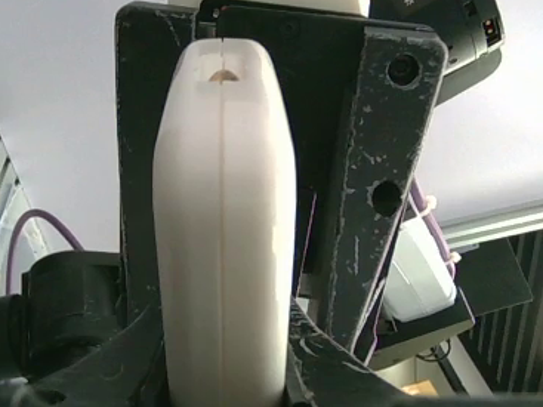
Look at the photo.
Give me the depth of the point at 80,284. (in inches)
15.5

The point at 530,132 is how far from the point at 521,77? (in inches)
3.4

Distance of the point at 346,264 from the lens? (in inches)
5.9

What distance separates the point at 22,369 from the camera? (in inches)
15.6

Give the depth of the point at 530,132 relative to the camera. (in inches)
31.3

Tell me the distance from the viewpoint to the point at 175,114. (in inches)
2.9

